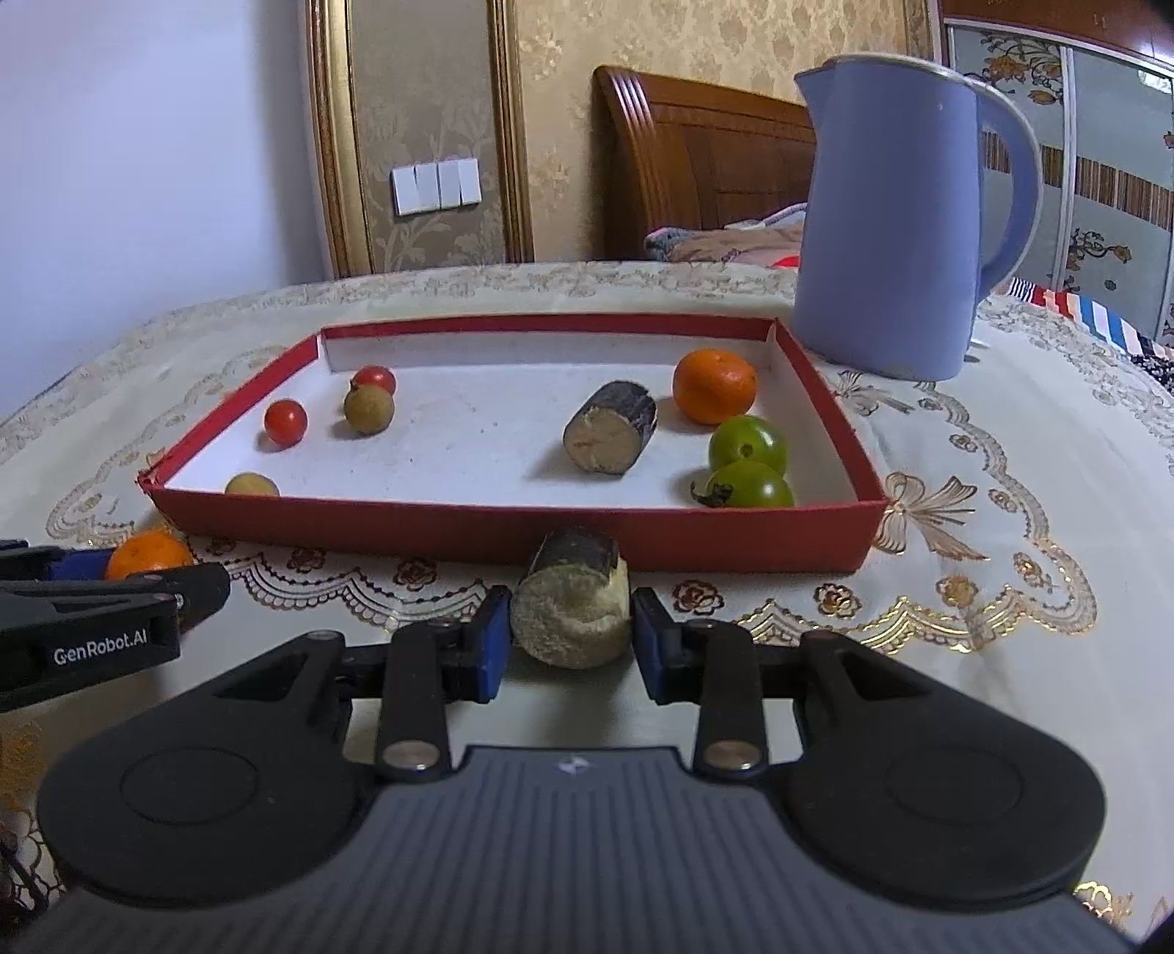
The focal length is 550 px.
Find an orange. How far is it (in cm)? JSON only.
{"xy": [715, 385], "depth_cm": 26.5}
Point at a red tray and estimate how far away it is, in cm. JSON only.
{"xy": [470, 475], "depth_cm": 25.7}
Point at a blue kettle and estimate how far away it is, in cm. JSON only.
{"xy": [894, 279], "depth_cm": 31.3}
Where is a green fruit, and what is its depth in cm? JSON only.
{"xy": [743, 439], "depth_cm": 21.6}
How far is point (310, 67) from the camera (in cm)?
67.4
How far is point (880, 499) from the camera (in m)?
0.18
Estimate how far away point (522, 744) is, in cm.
14.2
